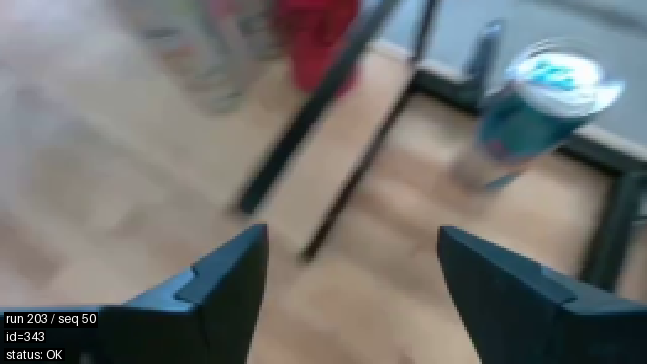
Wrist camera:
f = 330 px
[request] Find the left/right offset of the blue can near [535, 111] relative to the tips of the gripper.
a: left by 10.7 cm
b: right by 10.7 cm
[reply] b
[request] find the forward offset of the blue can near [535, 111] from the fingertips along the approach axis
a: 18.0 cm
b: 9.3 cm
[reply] b
